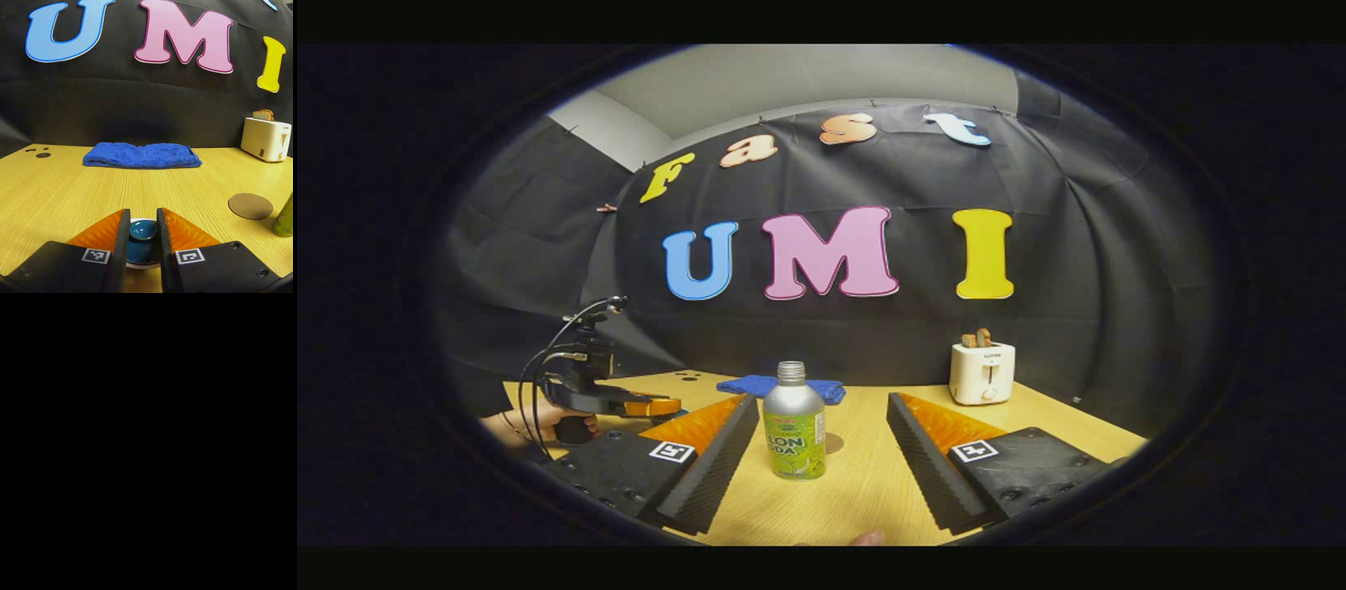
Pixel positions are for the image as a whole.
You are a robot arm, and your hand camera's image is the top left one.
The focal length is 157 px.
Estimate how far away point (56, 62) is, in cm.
40.0
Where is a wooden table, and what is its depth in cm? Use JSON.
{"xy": [25, 190], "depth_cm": 23.1}
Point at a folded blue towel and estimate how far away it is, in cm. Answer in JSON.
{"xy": [142, 155], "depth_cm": 46.0}
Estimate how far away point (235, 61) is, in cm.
44.6
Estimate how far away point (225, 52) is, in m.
0.431
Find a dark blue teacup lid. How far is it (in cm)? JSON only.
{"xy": [144, 230], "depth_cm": 10.8}
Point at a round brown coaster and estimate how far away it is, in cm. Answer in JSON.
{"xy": [250, 206], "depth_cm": 20.1}
